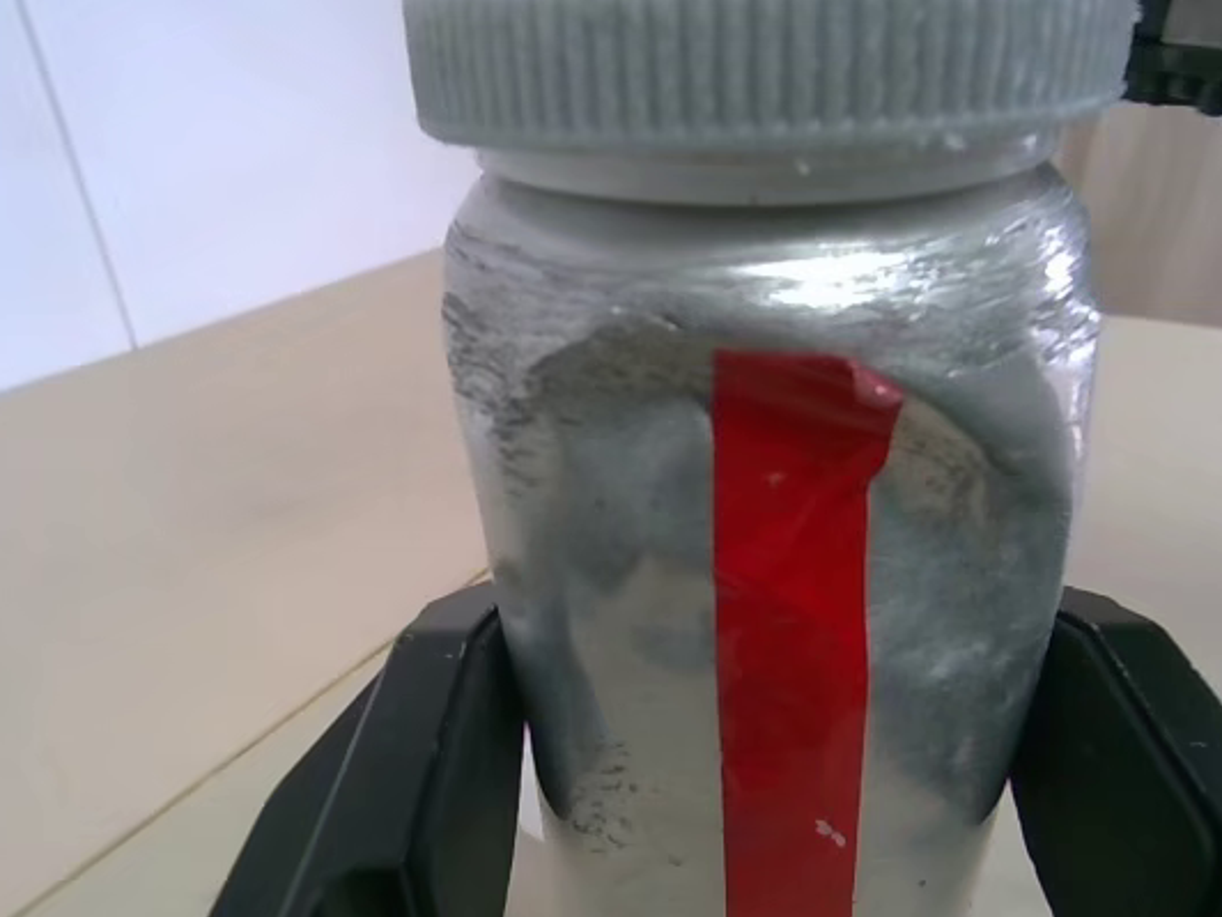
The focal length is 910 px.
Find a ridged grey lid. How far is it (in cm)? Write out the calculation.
Pixel: (513, 72)
Edge pixels: (414, 74), (1122, 74)
Size in the image = 1122 - 414 = 708 px
Real size: about 4.8 cm
Distance from the camera = focal length * real size / size in the image = 910 * 4.8 / 708 = 6.2 cm
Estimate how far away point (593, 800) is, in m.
0.080
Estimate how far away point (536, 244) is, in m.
0.061
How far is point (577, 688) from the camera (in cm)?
7.3
